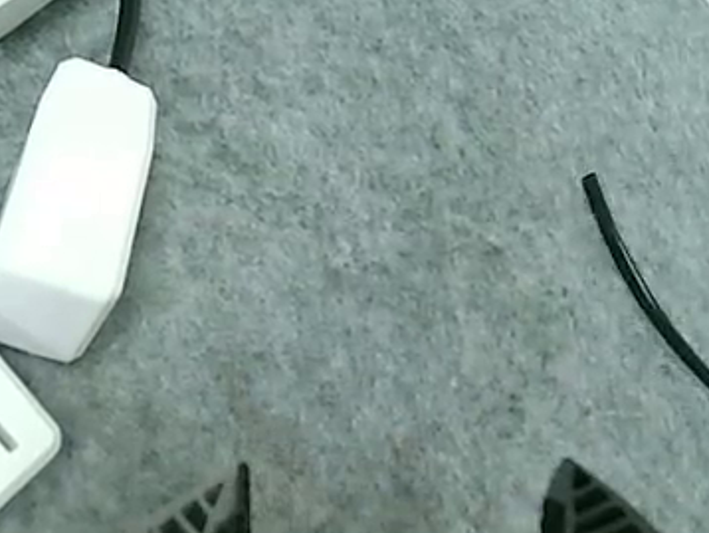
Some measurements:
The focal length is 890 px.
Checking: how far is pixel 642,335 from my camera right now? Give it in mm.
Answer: about 294 millimeters
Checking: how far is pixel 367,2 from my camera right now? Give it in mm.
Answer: about 268 millimeters
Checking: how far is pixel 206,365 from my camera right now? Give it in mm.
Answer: about 190 millimeters
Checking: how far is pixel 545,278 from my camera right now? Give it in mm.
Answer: about 273 millimeters
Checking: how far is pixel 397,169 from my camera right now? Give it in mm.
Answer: about 250 millimeters
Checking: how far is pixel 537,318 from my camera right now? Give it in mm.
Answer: about 264 millimeters
